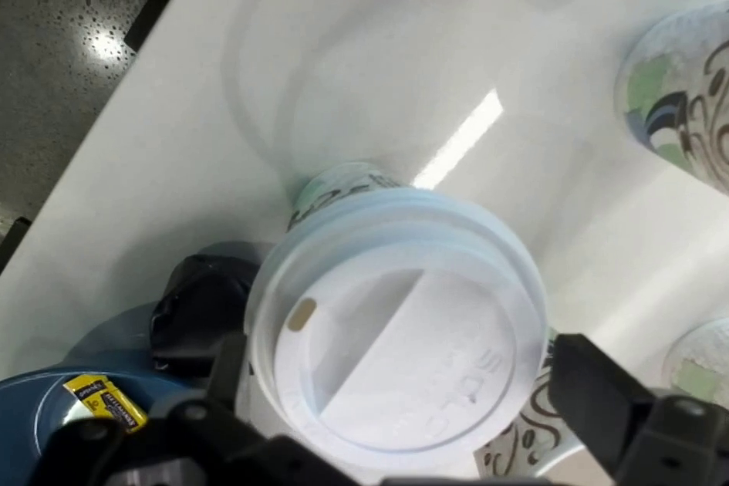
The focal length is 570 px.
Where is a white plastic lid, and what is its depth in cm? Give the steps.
Pixel: (412, 340)
Edges: (286, 416), (527, 296)
Size in the image = sqrt((527 - 286)**2 + (416 - 296)**2) = 269 px
Real size ~ 7.4 cm
Depth = focal length * real size / size in the image = 570 * 7.4 / 269 = 15.7 cm
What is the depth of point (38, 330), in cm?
29.3
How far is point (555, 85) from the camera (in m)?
0.248
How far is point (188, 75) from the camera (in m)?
0.242
